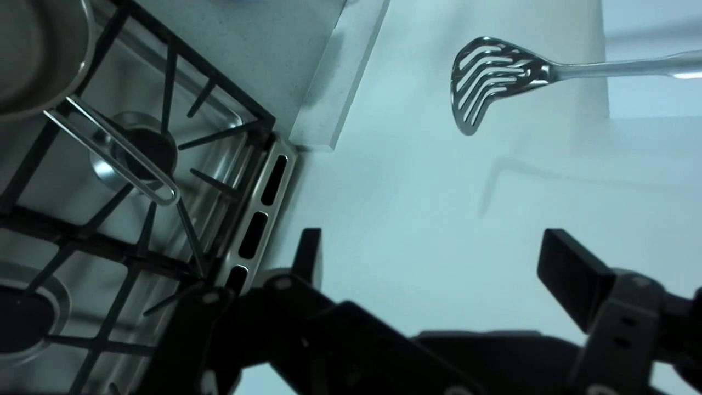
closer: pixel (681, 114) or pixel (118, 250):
pixel (681, 114)
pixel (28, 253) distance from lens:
460 mm
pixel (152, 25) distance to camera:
502 mm
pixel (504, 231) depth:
479 mm
